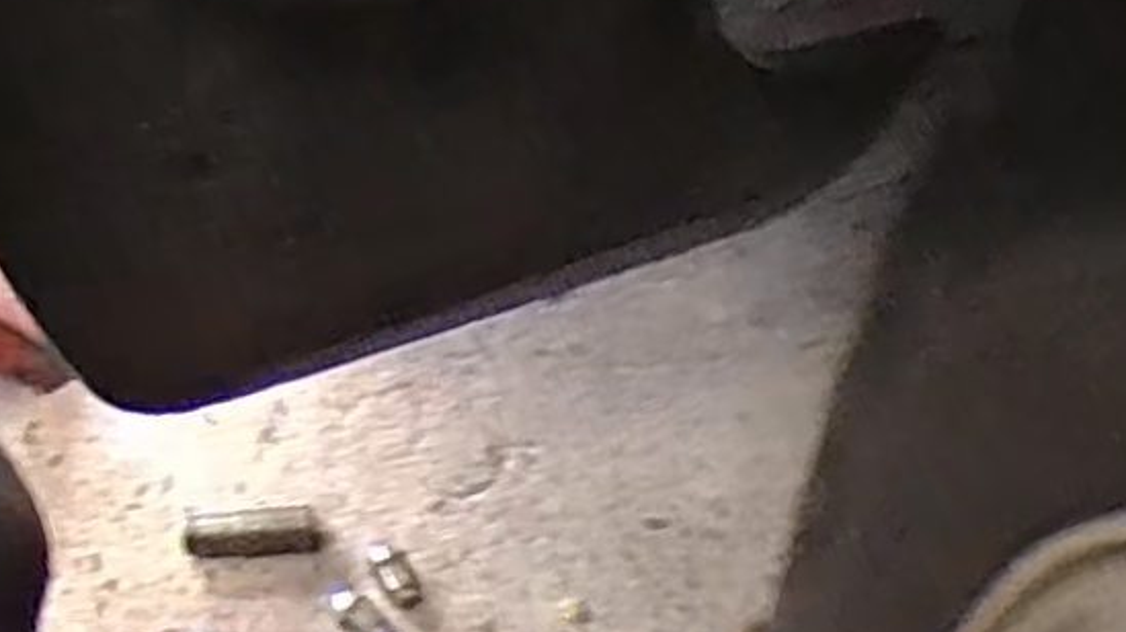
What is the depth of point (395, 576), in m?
0.759
